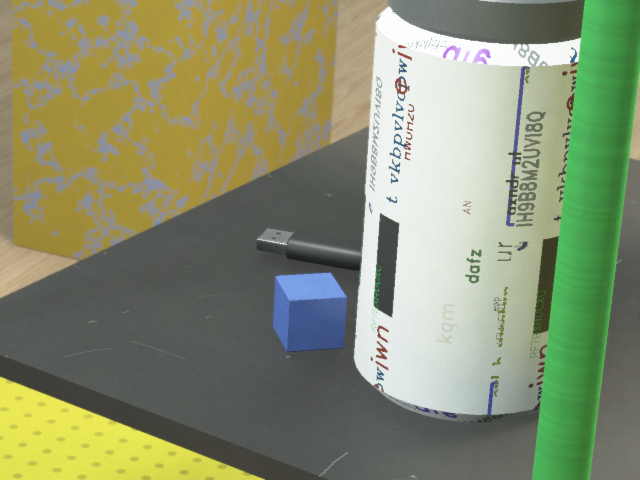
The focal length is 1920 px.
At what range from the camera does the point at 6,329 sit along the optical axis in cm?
65.5

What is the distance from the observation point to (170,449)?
963 millimetres

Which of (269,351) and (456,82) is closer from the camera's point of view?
(456,82)

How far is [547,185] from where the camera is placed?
57.7cm

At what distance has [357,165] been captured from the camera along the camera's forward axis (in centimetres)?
82.0

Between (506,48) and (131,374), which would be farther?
(131,374)

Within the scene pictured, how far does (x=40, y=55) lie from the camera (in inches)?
121.94

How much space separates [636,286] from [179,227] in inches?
6.96

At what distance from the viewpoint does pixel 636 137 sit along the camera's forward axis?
12.918ft

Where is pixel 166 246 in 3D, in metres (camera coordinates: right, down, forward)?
(-0.058, 0.002, 0.729)

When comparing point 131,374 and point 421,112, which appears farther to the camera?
point 131,374

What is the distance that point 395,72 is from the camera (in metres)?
0.577

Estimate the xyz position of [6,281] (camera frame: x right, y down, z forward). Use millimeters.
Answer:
(-509, 67, 3116)

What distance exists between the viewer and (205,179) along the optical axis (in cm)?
314.3

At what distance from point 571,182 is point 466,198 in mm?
90

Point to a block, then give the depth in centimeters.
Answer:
(309, 312), 64.6 centimeters

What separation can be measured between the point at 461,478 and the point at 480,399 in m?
0.033

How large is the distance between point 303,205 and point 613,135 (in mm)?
307
